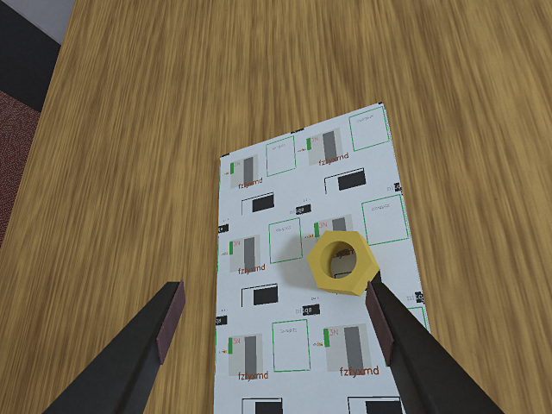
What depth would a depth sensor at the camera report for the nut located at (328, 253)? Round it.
About 25cm.
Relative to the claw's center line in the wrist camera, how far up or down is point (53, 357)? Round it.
Around 20cm down, I think.
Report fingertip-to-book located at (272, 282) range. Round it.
My estimate: 14cm.
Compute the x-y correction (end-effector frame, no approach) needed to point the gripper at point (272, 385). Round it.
Move 0cm to the left and 12cm down to align with point (272, 385).
